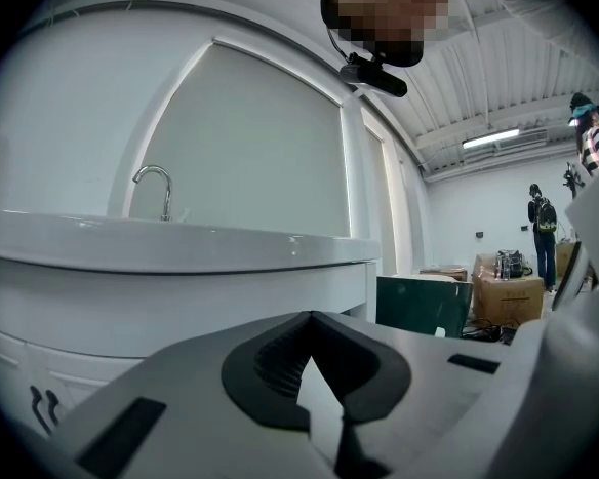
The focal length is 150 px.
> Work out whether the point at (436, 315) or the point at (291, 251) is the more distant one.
The point at (436, 315).
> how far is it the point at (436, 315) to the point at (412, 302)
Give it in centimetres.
8.6 cm.
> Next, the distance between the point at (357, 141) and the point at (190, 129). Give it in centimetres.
148.1 cm.
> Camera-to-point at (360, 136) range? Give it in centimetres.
141.3 cm.
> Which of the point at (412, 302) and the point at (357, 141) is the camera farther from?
The point at (357, 141).
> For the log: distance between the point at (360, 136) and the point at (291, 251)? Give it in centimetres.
177.2 cm.
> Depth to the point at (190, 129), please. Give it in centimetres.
67.8 cm.
